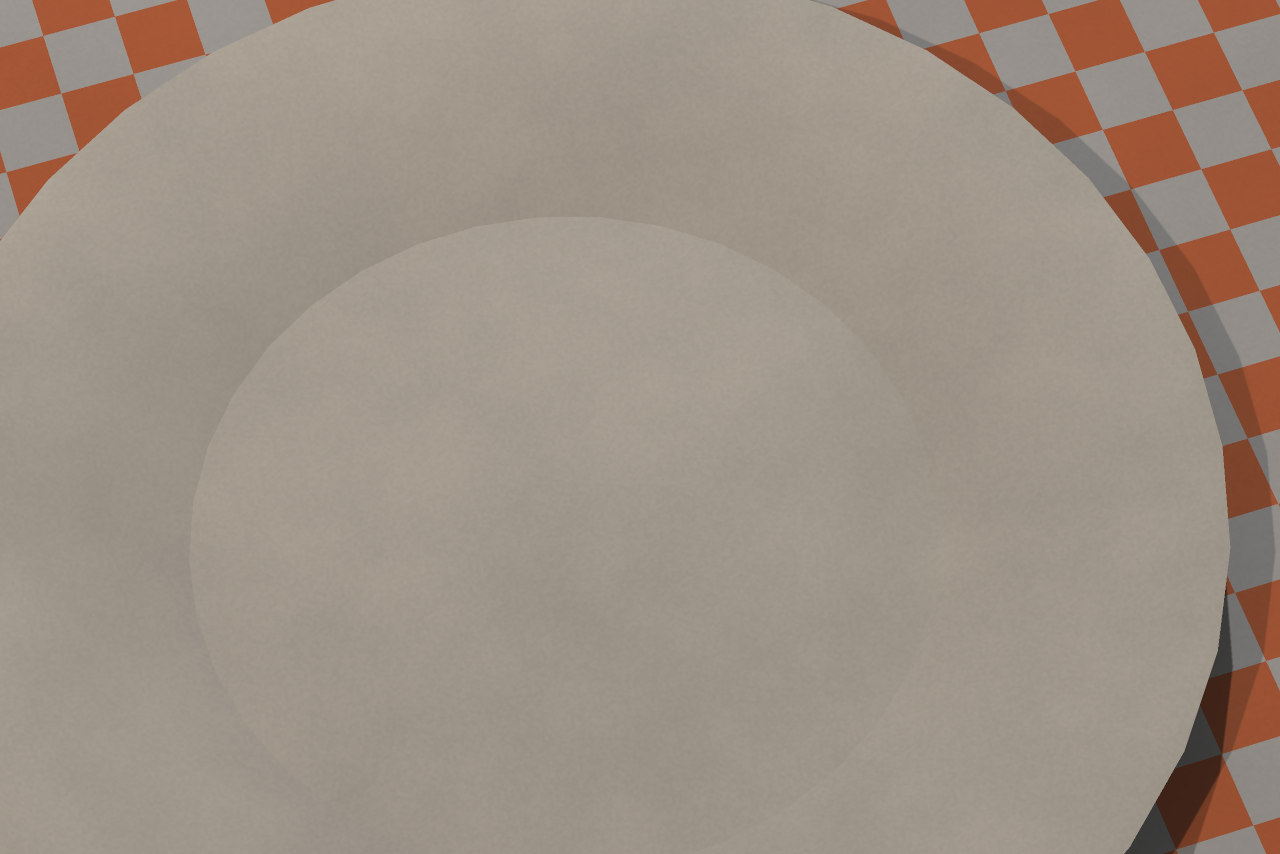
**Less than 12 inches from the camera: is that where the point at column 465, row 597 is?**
no

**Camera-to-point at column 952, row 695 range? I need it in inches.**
25 inches

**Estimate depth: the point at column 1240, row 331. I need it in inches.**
27 inches

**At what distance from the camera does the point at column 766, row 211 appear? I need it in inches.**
27 inches

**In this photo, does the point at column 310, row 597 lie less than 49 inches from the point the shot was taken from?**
yes

